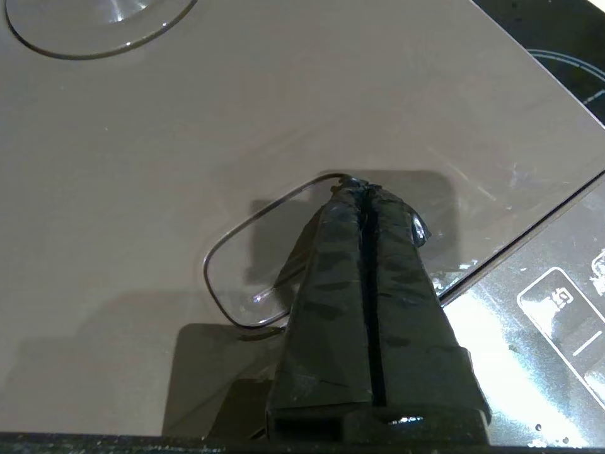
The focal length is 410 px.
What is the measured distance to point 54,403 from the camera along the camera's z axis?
0.138 meters

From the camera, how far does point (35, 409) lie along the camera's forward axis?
13.8cm

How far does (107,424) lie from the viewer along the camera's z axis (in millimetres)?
134

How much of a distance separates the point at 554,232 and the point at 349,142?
8.1 centimetres

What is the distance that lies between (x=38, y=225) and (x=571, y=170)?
7.92 inches

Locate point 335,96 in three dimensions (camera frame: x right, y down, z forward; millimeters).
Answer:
(14, -52, 165)

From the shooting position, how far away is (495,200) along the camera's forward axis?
145 mm

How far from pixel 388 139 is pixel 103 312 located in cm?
12.1

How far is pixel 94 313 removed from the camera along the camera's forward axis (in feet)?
0.480

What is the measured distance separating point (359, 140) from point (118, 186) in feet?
0.307

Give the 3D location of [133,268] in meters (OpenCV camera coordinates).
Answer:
(-0.060, 0.015, 0.149)

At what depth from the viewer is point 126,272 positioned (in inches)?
5.87

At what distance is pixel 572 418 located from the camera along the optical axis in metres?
0.123

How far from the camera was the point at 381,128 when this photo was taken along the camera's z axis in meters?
0.158

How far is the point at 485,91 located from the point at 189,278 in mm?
135

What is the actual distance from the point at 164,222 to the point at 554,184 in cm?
14.4

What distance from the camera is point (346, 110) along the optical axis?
0.162 meters

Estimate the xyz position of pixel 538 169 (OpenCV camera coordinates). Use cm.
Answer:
(8.8, -2.1, 14.8)
